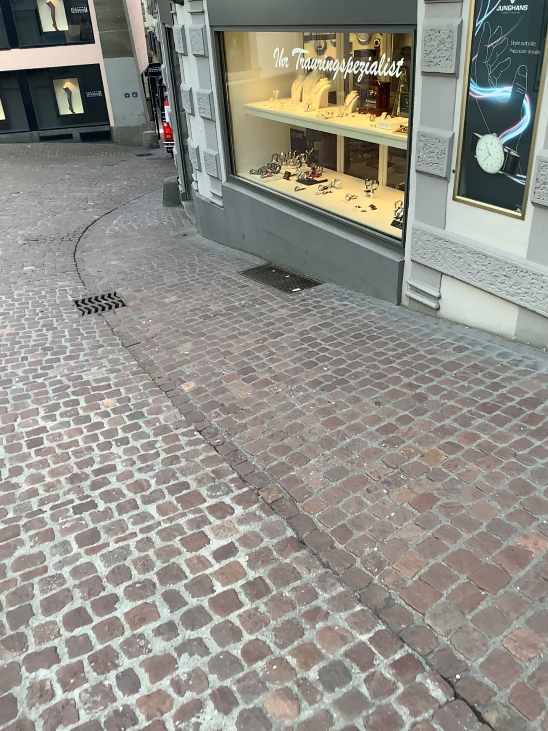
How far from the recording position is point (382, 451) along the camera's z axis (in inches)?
105

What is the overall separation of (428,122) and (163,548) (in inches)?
107

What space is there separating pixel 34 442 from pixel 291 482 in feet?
4.40

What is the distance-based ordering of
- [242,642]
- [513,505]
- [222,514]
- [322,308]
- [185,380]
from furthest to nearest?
[322,308], [185,380], [222,514], [513,505], [242,642]

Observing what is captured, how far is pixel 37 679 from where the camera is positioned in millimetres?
1762

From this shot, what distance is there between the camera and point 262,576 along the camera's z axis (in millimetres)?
2088

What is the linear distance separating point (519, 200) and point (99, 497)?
249 cm

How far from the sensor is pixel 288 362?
3605mm

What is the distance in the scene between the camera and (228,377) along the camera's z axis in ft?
11.6

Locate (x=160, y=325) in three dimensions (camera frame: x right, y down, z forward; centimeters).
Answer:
(-82, -23, 442)

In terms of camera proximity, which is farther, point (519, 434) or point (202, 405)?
point (202, 405)

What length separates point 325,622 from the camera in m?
1.89

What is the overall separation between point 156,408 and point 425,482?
1518 millimetres

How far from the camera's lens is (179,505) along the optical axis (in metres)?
2.49

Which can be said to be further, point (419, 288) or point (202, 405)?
point (419, 288)

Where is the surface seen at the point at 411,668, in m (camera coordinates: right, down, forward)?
(0.39, 0.88, 1.73)

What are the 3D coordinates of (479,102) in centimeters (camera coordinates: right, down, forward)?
(108, -133, 318)

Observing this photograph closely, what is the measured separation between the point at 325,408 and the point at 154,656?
154cm

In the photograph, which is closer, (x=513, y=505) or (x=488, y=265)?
(x=513, y=505)

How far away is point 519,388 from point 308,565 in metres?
1.44

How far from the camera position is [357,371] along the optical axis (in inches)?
133

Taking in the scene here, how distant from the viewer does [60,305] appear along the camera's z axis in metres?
4.97

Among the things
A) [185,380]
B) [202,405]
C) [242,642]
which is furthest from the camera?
[185,380]
